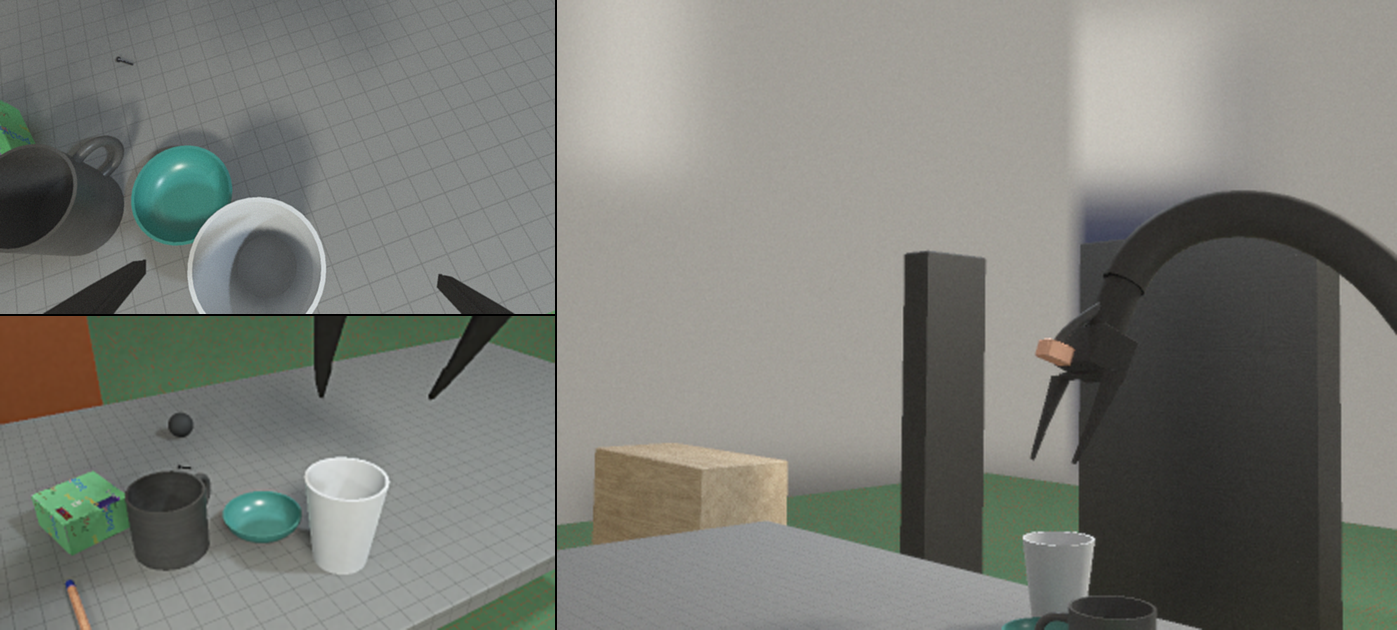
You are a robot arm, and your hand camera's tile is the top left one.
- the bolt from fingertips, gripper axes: Left: 19.9 centimetres; up: 12.5 centimetres; forward: 29.6 centimetres.
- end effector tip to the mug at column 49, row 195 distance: 33.4 centimetres.
